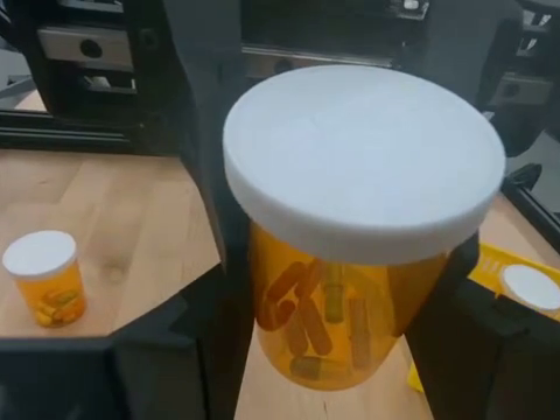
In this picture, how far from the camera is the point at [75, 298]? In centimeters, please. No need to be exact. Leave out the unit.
29
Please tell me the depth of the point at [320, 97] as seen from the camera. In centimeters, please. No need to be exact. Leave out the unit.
7
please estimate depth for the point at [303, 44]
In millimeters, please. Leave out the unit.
110
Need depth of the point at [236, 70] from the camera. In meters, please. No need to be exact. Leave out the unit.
0.09
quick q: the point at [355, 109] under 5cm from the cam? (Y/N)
N
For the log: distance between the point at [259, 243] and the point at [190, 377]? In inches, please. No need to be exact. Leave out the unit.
1
